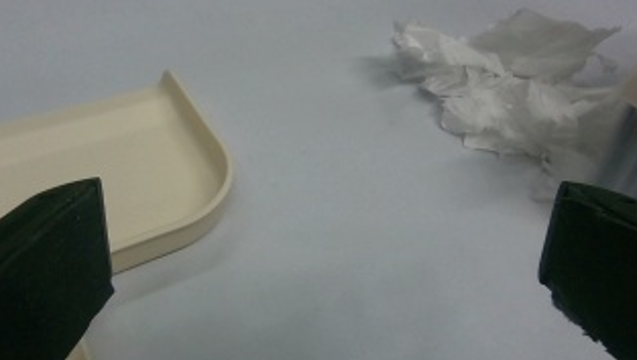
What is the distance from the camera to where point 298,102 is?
25.0cm

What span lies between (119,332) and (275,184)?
3.61 inches

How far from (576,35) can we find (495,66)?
0.160 feet

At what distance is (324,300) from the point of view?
16.9cm

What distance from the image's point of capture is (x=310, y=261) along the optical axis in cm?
17.9

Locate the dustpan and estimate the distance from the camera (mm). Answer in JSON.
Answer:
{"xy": [157, 153], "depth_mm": 202}

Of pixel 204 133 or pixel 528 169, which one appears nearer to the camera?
pixel 204 133

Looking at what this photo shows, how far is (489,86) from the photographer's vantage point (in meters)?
0.28

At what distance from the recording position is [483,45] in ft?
0.93

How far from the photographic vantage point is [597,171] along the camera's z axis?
0.23 meters

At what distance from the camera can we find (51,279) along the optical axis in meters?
0.07

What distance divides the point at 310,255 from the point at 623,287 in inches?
4.76

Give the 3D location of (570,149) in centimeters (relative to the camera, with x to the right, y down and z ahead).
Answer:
(13.4, -1.6, 24.6)

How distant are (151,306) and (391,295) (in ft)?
0.30

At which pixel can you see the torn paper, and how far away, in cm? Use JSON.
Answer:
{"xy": [503, 88], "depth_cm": 27.7}

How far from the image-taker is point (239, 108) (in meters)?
0.24

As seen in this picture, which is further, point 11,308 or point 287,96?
point 287,96

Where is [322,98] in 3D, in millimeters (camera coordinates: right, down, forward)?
(2, -47, 257)

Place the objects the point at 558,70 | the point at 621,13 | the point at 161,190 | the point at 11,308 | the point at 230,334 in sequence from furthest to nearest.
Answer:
1. the point at 621,13
2. the point at 558,70
3. the point at 161,190
4. the point at 230,334
5. the point at 11,308
